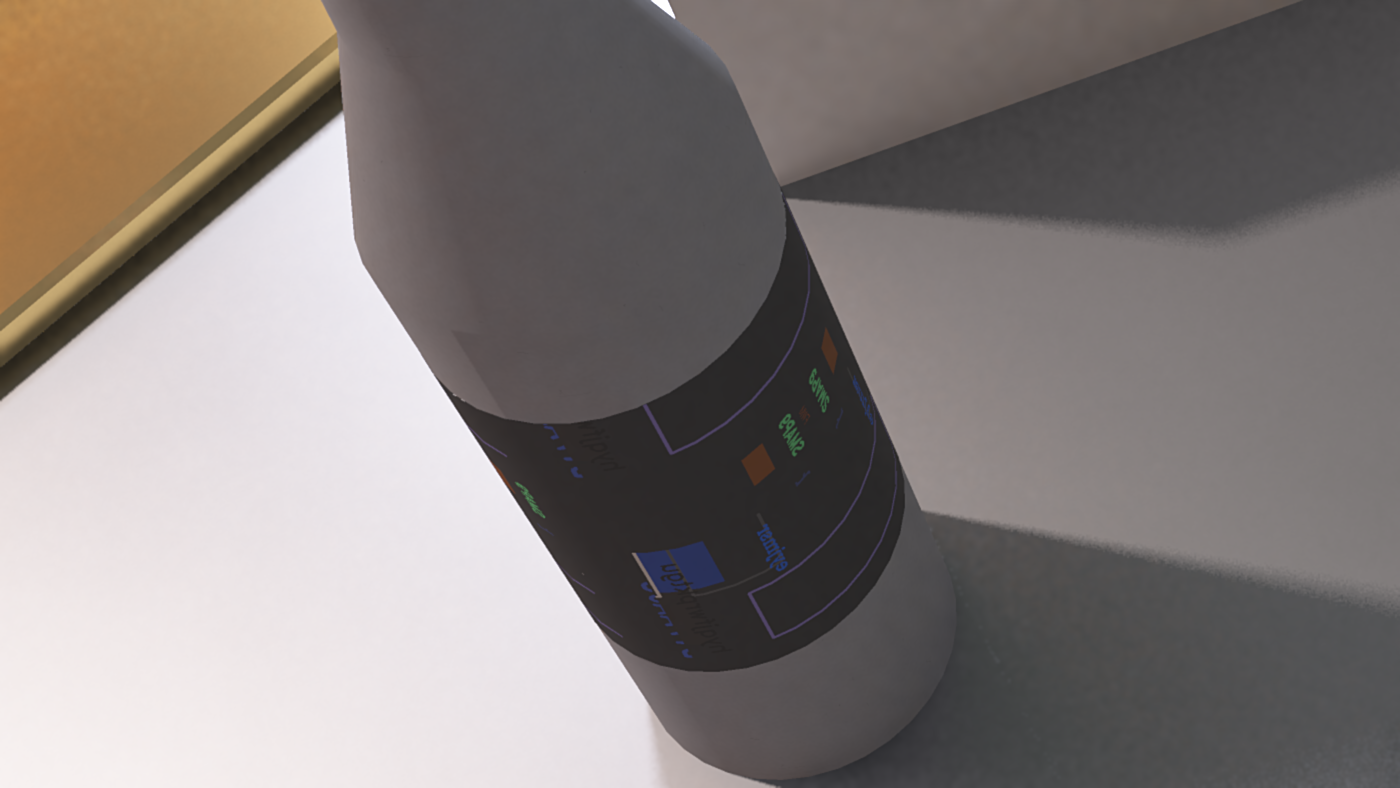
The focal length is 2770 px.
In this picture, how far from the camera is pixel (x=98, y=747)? 541 millimeters
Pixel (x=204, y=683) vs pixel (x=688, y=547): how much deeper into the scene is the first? 113 millimeters
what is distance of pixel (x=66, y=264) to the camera 605 millimeters
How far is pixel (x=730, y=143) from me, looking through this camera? 390 millimeters
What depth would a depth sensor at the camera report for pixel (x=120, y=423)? 589 millimeters
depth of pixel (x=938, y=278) 545 millimeters
